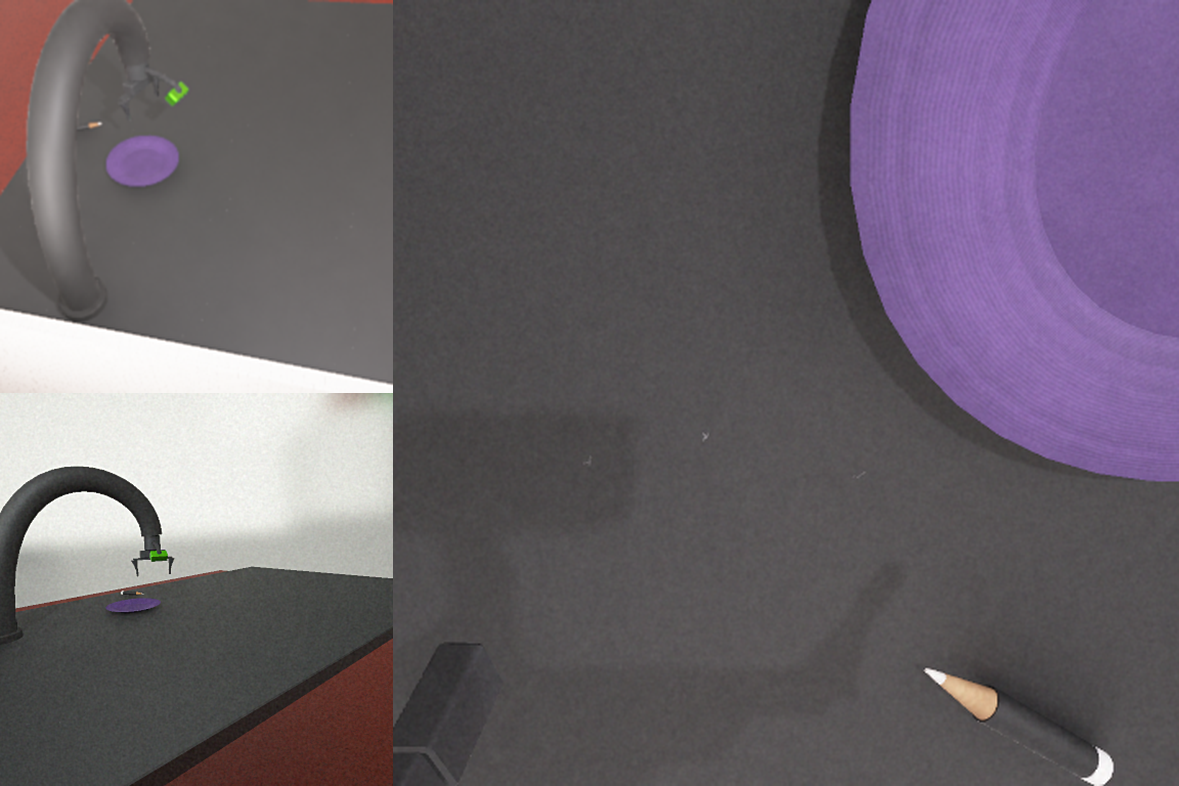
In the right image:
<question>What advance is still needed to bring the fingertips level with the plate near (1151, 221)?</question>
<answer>9.5 cm.</answer>
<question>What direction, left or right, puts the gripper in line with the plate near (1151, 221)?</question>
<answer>Right.</answer>
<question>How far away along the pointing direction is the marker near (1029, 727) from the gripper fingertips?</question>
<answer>8.5 cm.</answer>
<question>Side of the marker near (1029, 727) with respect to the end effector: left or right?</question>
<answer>Right.</answer>
